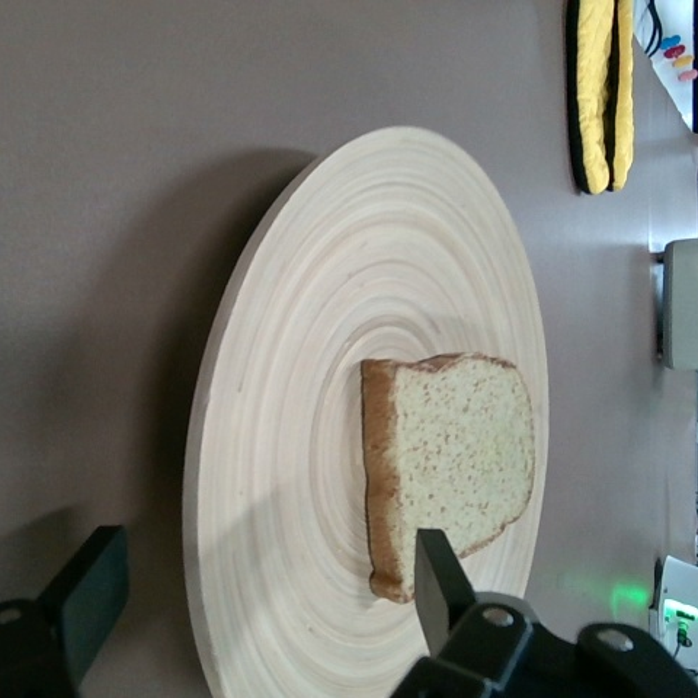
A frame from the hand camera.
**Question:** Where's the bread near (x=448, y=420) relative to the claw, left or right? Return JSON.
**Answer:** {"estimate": "right"}

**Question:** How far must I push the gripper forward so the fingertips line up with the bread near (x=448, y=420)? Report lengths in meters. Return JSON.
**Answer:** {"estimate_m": 0.143}

